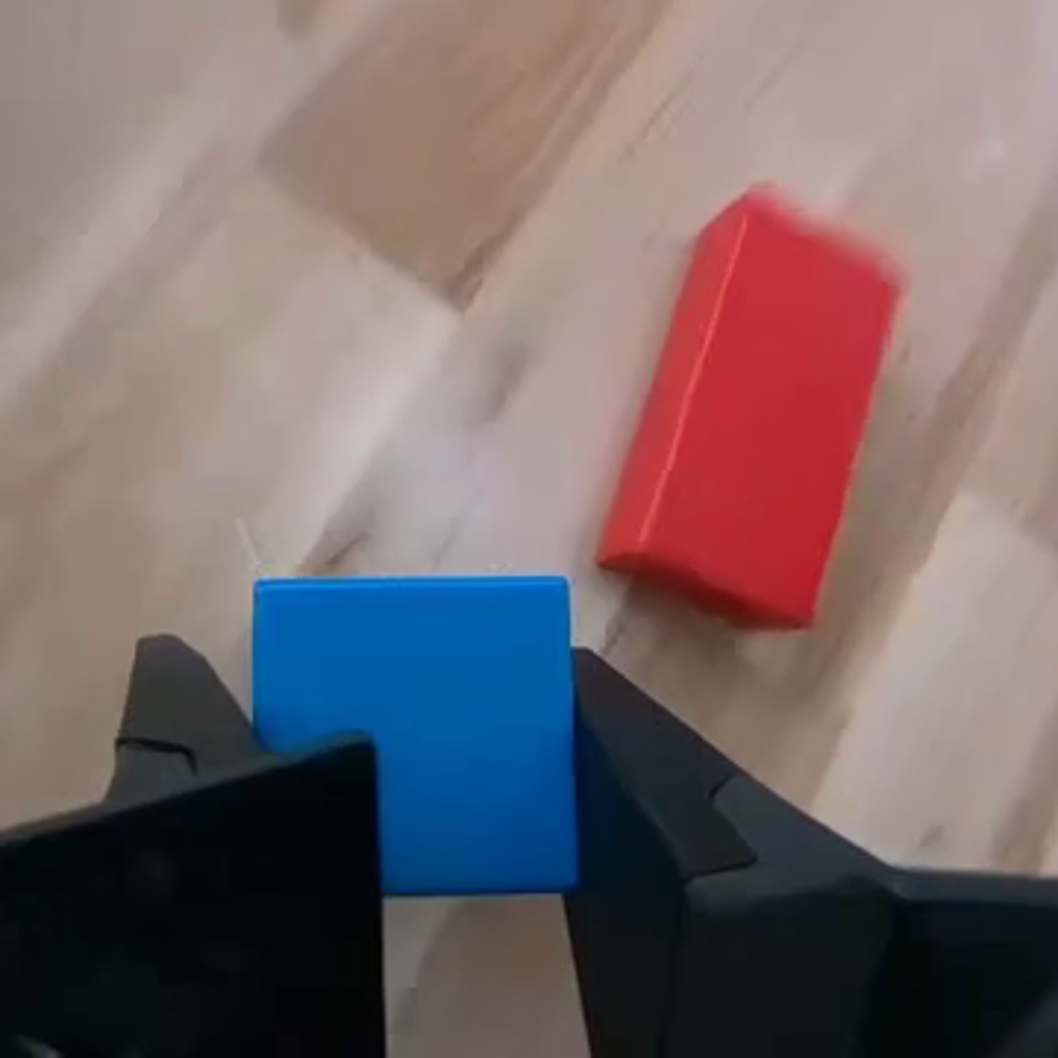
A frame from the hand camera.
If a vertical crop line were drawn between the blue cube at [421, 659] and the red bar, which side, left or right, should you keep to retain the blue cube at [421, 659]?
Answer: left
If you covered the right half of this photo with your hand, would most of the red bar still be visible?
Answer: no
